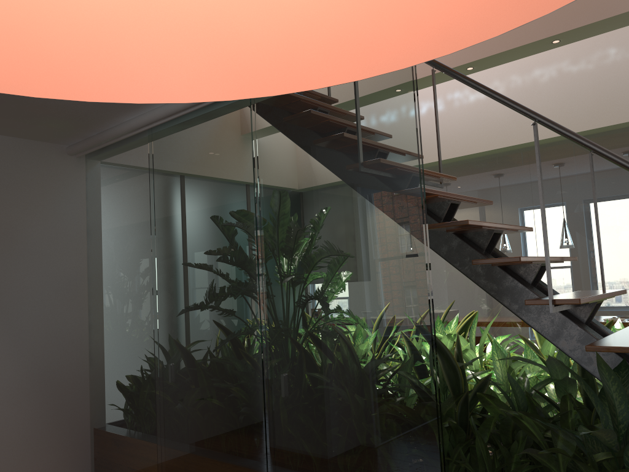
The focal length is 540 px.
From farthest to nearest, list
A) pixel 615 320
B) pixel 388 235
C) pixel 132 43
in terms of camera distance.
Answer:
pixel 615 320
pixel 388 235
pixel 132 43

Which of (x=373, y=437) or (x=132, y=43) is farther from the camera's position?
(x=373, y=437)

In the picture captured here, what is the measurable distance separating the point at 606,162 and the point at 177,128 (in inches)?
118

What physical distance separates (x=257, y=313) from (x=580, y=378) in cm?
143

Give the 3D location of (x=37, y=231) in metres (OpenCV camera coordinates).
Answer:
(-1.84, -0.03, 3.61)

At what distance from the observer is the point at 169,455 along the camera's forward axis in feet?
10.1

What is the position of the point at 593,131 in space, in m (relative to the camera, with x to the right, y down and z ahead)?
(2.00, -0.75, 3.90)

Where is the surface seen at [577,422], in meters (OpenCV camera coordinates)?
(1.22, 0.86, 2.53)

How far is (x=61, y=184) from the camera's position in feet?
12.4

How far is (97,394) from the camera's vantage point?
12.1 ft

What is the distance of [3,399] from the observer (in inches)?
132

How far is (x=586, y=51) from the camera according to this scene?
153 inches

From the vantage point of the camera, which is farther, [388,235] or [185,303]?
[185,303]

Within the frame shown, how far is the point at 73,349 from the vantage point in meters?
3.72

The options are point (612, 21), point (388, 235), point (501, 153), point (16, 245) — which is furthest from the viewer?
point (501, 153)

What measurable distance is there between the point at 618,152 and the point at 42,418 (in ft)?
14.1

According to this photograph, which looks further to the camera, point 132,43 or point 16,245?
point 16,245

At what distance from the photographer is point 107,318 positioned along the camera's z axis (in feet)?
11.9

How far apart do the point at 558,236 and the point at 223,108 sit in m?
2.72

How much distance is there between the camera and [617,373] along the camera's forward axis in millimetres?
2007

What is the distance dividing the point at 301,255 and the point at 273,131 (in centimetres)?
62

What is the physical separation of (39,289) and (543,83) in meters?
3.86

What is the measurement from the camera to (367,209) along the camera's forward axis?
88.7 inches
